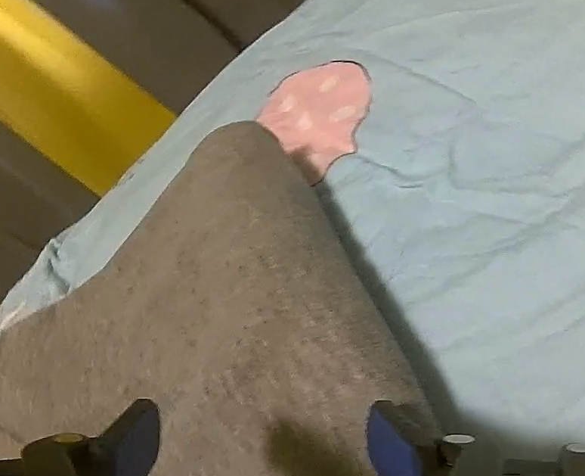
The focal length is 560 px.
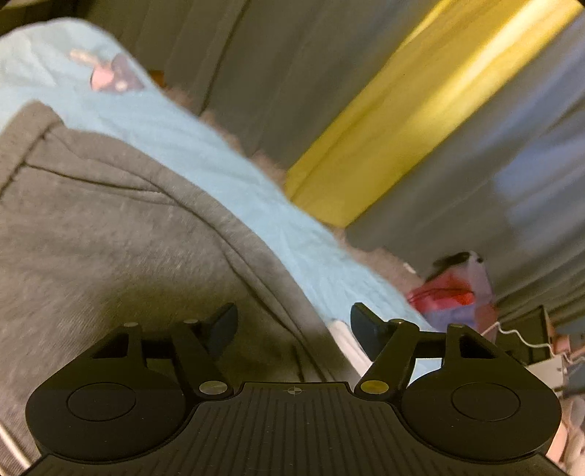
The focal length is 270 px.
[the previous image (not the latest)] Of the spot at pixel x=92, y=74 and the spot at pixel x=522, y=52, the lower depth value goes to the spot at pixel x=522, y=52.
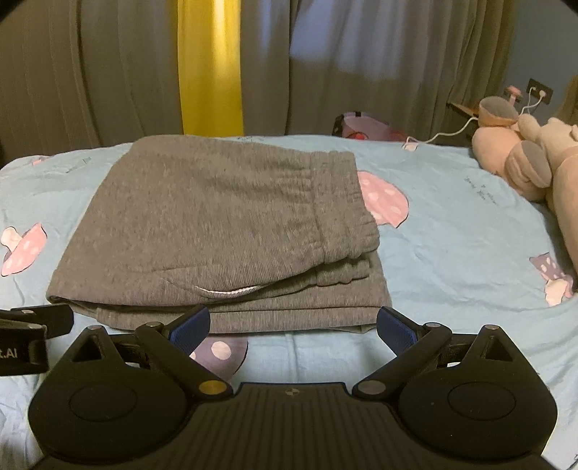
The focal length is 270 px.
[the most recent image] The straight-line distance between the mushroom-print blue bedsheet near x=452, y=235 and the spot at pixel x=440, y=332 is 34.8 cm.
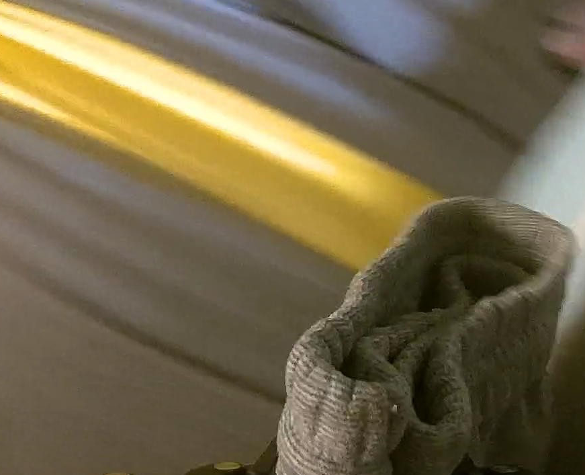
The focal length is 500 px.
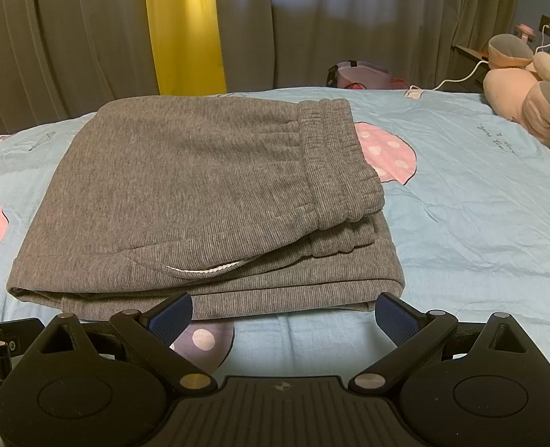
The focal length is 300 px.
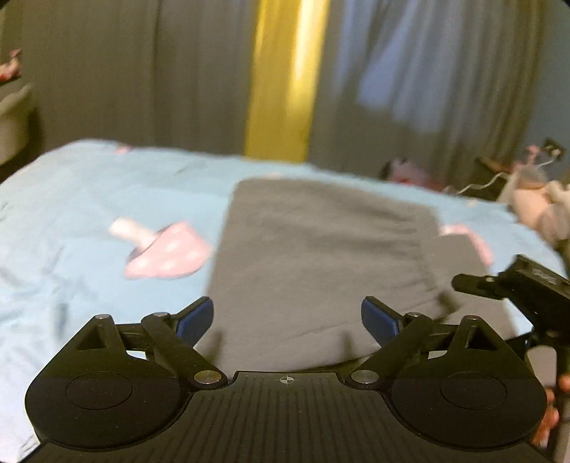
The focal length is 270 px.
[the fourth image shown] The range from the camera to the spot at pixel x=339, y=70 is 119.7 cm.
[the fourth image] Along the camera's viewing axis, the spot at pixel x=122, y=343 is 148.7 cm out.
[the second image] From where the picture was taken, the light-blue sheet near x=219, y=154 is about 26.9 cm away.
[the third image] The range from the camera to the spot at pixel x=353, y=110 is 128.7 cm.
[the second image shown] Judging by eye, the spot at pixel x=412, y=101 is 69.6 cm from the camera.
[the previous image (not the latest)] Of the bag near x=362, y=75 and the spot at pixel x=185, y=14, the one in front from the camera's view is the spot at pixel x=185, y=14.
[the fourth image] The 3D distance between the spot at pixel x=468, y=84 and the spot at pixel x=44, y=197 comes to 122.5 cm.
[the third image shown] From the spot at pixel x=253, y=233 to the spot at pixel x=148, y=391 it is 21.8 cm.
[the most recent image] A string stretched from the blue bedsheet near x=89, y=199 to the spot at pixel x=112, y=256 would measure 15.7 cm.
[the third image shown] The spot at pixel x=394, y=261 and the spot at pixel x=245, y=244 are 19.0 cm apart.
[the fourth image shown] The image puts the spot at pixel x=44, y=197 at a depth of 137.6 cm.
